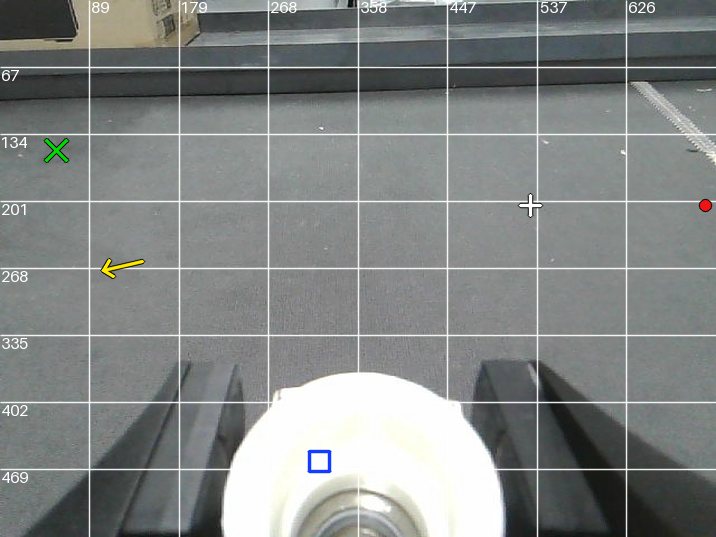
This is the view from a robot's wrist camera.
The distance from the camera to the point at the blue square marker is 9.9 cm.
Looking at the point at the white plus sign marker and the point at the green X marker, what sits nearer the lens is the point at the white plus sign marker.
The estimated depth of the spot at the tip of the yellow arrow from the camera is 56.2 cm.
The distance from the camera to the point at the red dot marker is 59.3 cm.
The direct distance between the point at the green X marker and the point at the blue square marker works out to 79.3 cm.
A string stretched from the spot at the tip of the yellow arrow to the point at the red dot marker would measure 63.0 cm.
